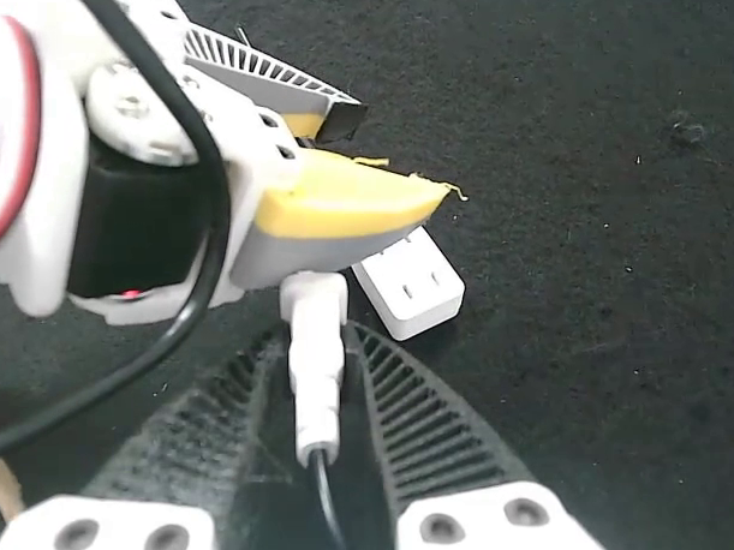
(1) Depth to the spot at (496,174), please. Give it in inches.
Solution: 10.0
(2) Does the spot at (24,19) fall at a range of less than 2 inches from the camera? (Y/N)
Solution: N.
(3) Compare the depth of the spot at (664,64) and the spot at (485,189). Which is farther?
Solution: spot at (664,64)
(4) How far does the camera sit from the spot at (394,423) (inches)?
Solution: 3.8
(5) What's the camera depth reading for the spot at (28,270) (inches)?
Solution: 3.6
